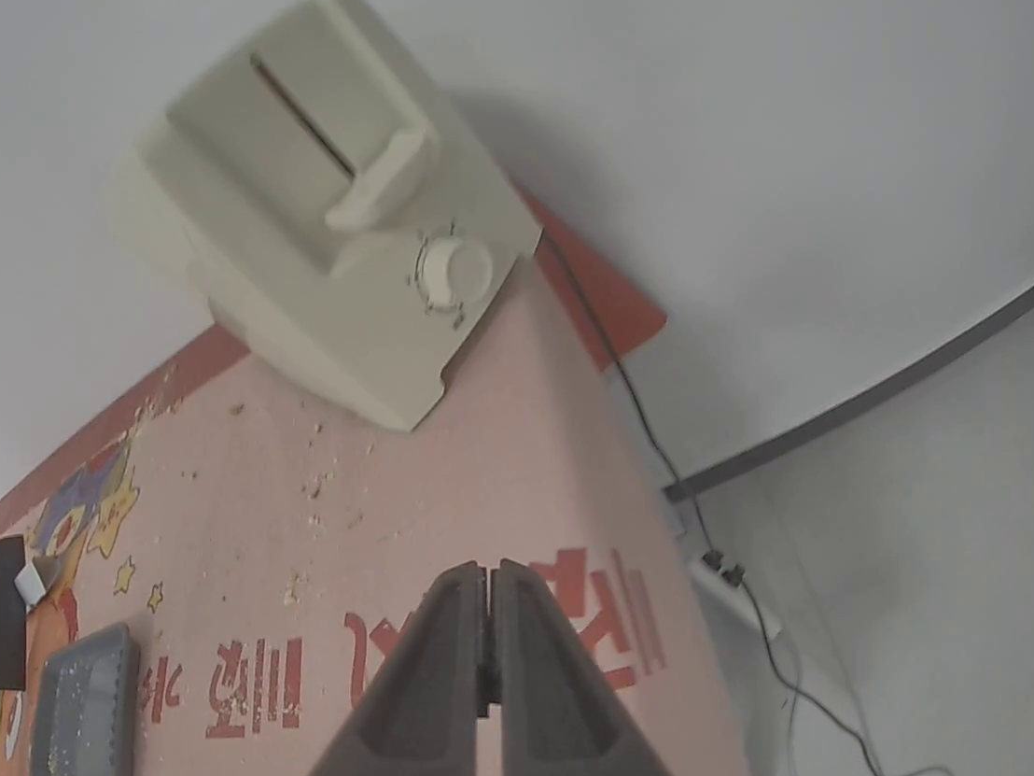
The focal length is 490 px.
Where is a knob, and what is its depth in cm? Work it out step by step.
Location: (453, 263)
Endpoints: (419, 272), (493, 272)
Size in pixels = 493 − 419 = 74 px
Physical size ≈ 3.1 cm
Distance from the camera = focal length × physical size / size in pixels = 490 × 3.1 / 74 = 20.5 cm
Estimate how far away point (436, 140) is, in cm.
18.0
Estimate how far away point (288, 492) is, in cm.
23.2
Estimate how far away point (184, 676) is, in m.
0.188
